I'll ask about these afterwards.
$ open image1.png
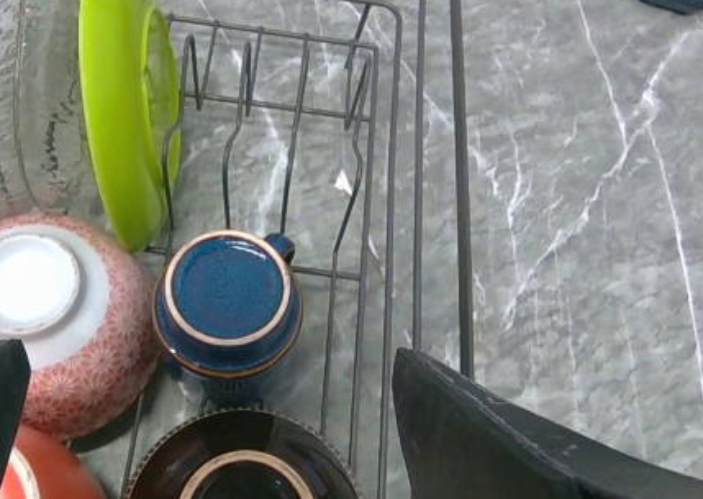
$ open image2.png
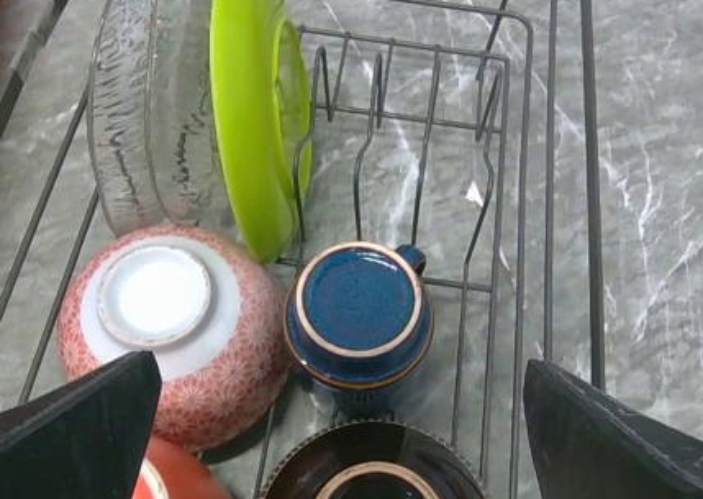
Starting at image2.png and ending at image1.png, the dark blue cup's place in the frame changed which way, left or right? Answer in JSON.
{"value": "left"}

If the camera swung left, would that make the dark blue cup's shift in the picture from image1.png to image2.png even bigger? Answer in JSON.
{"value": "yes"}

